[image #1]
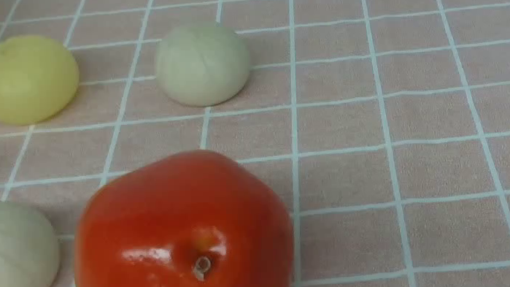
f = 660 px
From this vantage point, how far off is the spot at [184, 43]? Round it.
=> around 37 cm
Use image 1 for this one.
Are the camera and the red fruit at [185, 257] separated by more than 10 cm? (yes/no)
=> yes
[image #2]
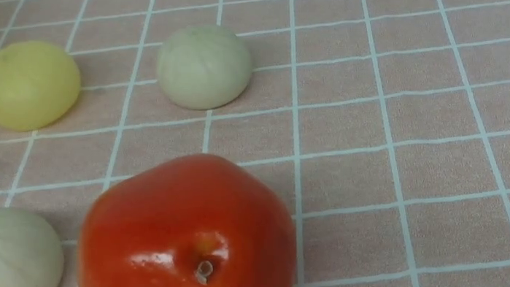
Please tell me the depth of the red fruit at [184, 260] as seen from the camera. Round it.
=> around 22 cm
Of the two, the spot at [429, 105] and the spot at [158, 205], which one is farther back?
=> the spot at [429, 105]
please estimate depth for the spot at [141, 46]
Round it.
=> around 44 cm
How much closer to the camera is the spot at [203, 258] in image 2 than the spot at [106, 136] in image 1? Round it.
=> 16 cm
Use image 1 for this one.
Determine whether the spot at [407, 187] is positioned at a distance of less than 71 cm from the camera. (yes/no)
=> yes
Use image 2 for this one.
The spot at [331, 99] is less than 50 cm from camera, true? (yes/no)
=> yes
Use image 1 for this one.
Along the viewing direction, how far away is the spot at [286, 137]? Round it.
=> around 35 cm
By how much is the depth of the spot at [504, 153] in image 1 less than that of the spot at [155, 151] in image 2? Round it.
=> 5 cm
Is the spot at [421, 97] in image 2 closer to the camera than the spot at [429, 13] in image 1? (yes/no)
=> yes
